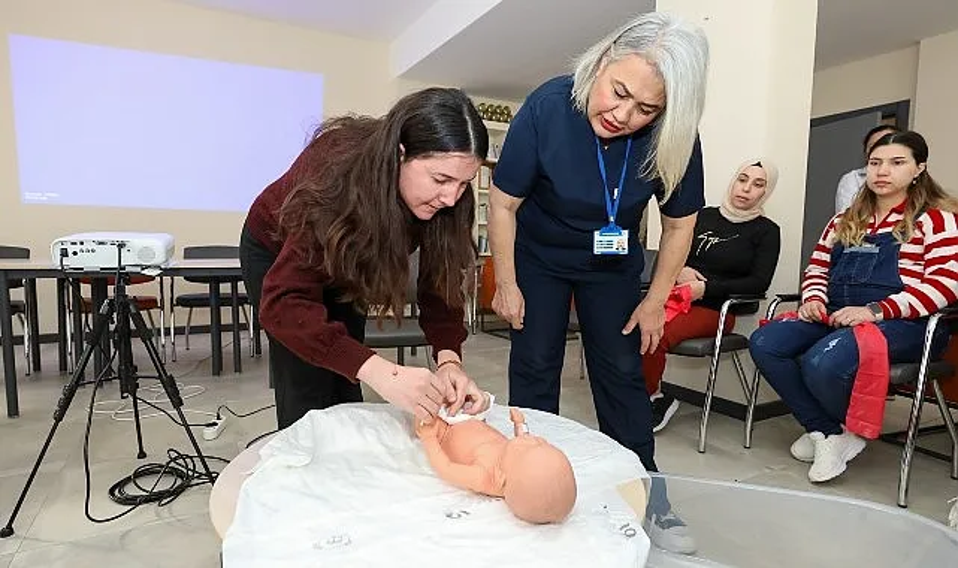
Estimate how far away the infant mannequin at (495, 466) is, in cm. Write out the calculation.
Edges: (417, 422), (576, 500)
True size ≈ 27.2 cm
Size in pixels = sqrt((576 - 417)^2 + (500 - 422)^2) = 177 px
Focal length ≈ 590 px
Depth = focal length * true size / size in pixels = 590 * 27.2 / 177 = 90.7 cm
